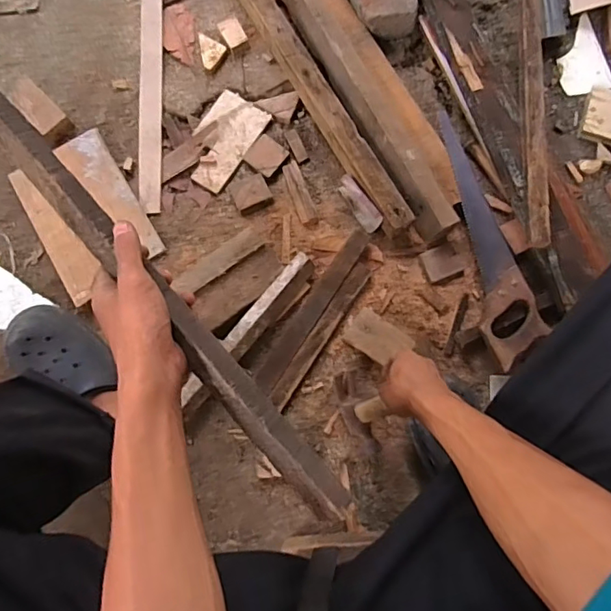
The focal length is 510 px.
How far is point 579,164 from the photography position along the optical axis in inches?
33.92

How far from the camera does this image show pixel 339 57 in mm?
841

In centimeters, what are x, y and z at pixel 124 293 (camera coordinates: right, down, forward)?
(-14.0, -1.0, 39.9)

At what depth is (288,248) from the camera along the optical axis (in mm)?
861

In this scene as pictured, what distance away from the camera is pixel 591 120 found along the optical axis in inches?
34.01

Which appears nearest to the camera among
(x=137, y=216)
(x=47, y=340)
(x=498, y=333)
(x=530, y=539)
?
(x=530, y=539)

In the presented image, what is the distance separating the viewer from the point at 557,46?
885mm

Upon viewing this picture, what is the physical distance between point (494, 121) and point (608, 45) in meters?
0.307

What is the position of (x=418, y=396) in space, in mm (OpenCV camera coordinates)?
(109, 86, 497)

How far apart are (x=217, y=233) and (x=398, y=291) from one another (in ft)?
1.050

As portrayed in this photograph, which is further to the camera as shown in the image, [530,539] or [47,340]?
[47,340]

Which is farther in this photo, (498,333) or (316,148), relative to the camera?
(316,148)

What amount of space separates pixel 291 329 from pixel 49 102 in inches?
22.89

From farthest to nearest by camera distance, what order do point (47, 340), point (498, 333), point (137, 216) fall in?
point (137, 216)
point (498, 333)
point (47, 340)

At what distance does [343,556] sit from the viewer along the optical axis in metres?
0.516

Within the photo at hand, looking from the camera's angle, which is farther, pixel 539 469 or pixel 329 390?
pixel 329 390

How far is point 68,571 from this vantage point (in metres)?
0.385

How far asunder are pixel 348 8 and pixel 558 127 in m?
0.429

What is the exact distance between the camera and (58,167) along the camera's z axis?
449 millimetres

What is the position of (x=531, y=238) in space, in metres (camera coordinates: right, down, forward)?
(0.335, -0.101, 0.751)

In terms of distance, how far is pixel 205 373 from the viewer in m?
0.420

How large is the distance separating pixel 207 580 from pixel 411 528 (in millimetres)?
183

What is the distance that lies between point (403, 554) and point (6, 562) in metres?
0.292
